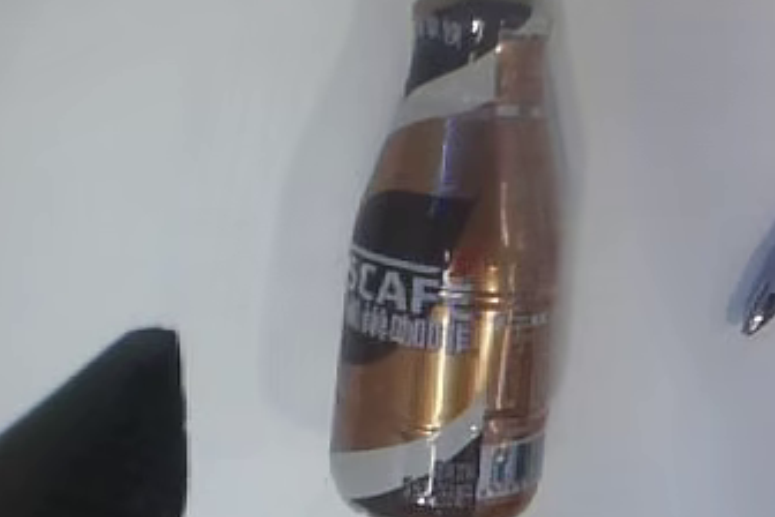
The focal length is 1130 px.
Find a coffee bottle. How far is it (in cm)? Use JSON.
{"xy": [455, 287], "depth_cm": 28.2}
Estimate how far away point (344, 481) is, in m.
0.292
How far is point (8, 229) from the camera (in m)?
0.332
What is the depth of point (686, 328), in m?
0.345
